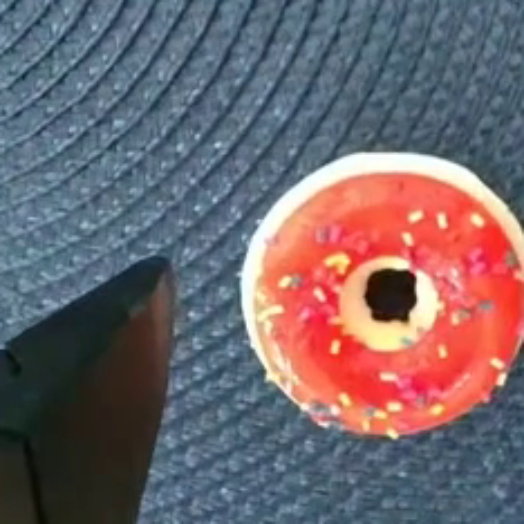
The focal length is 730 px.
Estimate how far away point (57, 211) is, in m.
0.139
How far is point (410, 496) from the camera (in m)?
0.142
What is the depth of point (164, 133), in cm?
13.6
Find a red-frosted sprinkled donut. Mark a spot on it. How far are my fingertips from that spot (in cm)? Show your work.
Where the fingertips would meet: at (364, 295), depth ≈ 11.0 cm
Red-frosted sprinkled donut: at (388, 272), depth ≈ 12.8 cm
Forward = object depth - fingertip depth = 12.8 - 11.0 = 1.8 cm
Right of the fingertips ≈ 0.6 cm
Down from the fingertips ≈ -0.1 cm
Distance = sqrt(forward^2 + right^2 + down^2) = sqrt(1.8^2 + 0.6^2 + (-0.1)^2) = 1.9 cm
